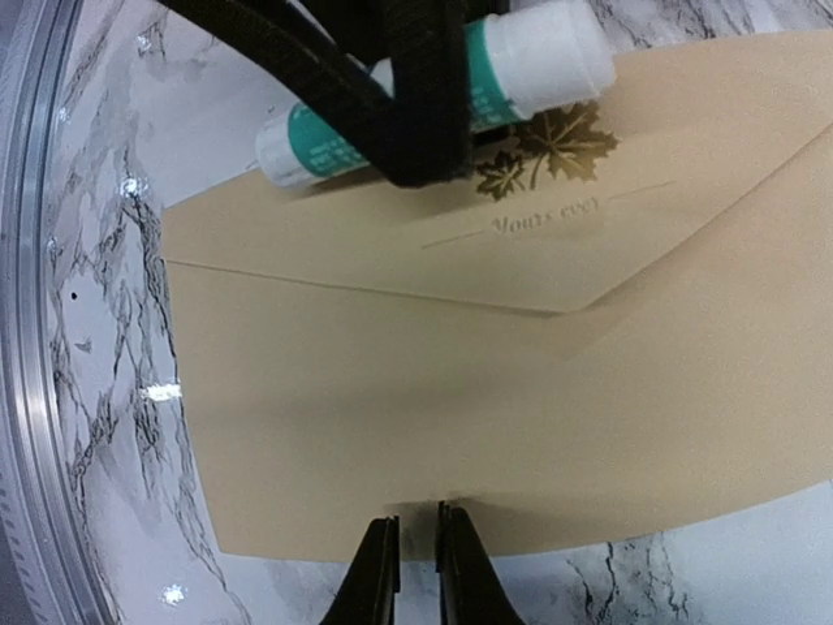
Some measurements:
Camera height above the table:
9.8 centimeters
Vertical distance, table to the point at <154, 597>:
0.0 centimeters
